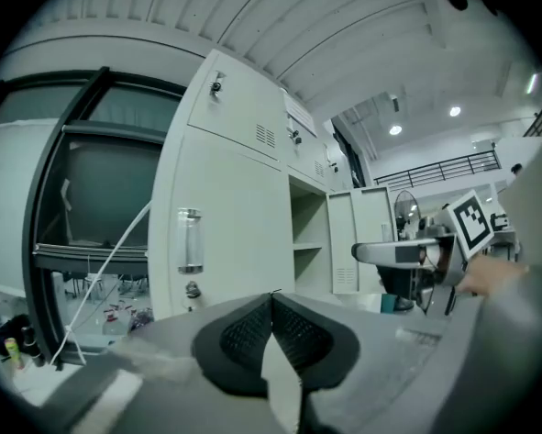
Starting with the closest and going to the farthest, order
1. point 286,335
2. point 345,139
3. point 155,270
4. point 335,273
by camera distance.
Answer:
point 286,335
point 155,270
point 335,273
point 345,139

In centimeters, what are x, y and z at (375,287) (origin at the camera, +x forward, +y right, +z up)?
(41.3, 39.4, -26.0)

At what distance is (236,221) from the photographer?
0.27 metres

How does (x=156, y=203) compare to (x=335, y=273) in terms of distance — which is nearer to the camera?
(x=156, y=203)

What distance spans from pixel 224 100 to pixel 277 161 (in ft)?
0.73

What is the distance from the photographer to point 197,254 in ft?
0.68

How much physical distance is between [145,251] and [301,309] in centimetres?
91.0

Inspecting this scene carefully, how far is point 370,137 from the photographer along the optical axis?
14.366 ft

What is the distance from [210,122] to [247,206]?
211 millimetres

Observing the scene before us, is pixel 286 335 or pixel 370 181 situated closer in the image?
pixel 286 335

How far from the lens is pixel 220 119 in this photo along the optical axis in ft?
0.93

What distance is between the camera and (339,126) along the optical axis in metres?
3.78

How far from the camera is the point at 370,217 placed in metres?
0.48

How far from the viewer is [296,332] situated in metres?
0.07

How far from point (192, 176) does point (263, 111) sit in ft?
1.12

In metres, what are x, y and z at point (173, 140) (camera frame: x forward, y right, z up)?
(0.208, -0.178, 0.143)

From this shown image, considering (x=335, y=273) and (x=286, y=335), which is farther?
(x=335, y=273)

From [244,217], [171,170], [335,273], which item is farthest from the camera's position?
[335,273]

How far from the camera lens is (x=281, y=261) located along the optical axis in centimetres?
32.5

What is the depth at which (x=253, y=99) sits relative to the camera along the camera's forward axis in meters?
0.37

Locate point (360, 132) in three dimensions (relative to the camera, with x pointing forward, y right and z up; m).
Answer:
(4.163, 3.275, 3.113)

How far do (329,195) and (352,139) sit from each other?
533.9cm

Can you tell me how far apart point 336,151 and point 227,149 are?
0.75 metres
